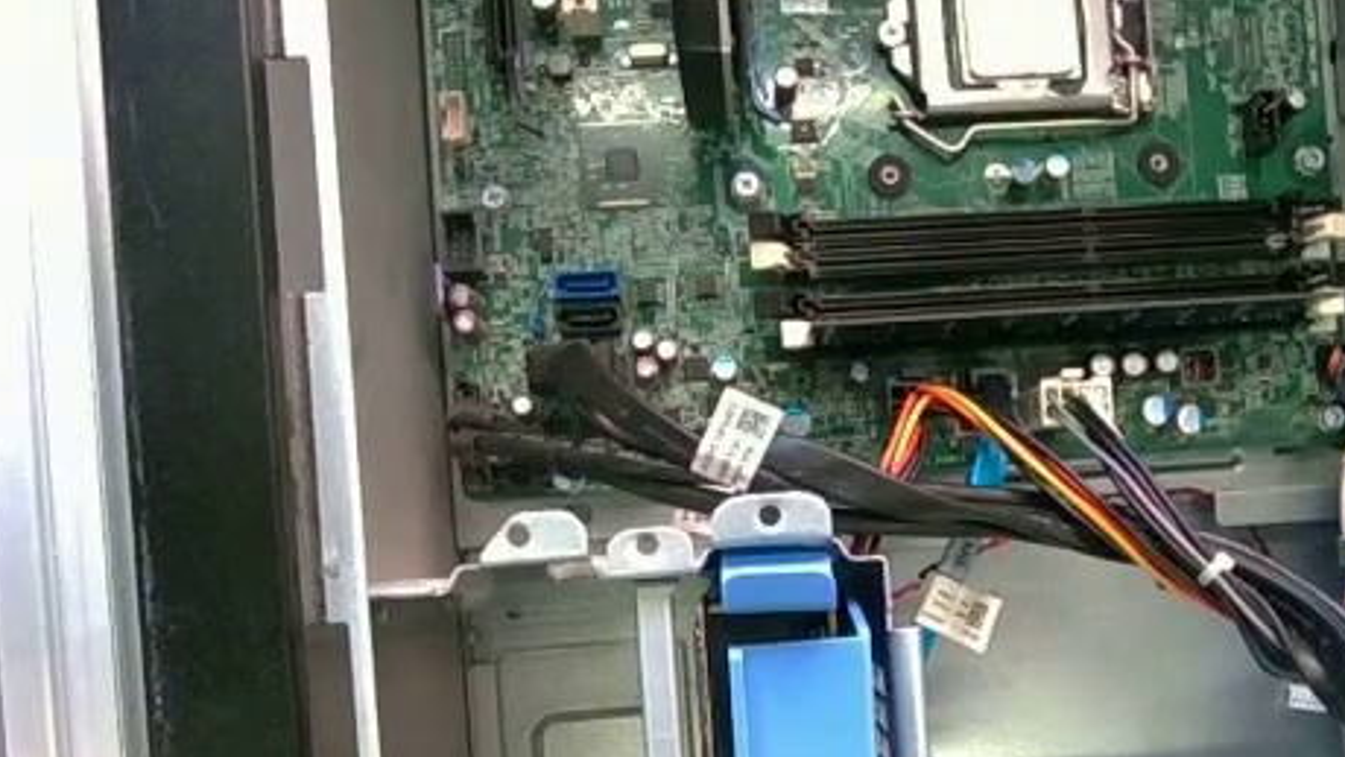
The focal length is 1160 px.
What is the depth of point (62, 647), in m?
0.310
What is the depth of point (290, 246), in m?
0.152
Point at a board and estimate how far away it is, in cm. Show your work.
Location: (580, 168)
Endpoints: (437, 146), (1328, 146)
Size in pixels = 1328 − 437 = 891 px
Real size ≈ 24.4 cm
Distance from the camera = focal length × real size ÷ size in pixels = 1160 × 24.4 ÷ 891 = 31.8 cm
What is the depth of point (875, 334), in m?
0.296
